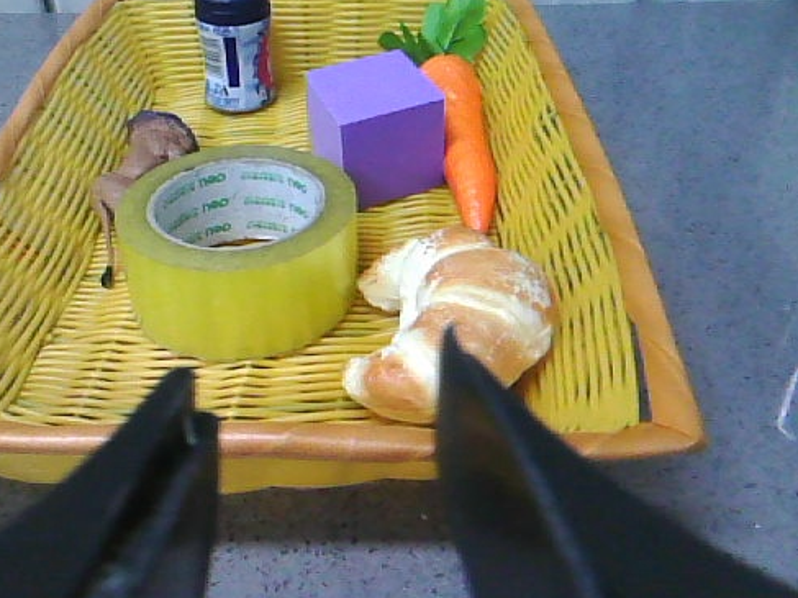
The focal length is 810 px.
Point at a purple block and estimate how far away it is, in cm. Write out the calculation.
Location: (377, 125)
Edges: (364, 58), (396, 199)
Span in the image = √((396 − 364)² + (199 − 58)²) = 145 px
Real span ≈ 8.2 cm
Depth = focal length × real span / span in the image = 810 × 8.2 / 145 = 45.8 cm
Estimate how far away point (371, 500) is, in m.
0.304
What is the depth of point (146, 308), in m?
0.357
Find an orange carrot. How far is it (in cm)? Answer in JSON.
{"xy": [459, 131], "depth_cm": 45.1}
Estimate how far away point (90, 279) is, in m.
0.408
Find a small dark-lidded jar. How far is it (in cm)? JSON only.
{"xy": [233, 45], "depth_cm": 50.4}
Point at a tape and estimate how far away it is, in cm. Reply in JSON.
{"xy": [241, 253], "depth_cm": 33.9}
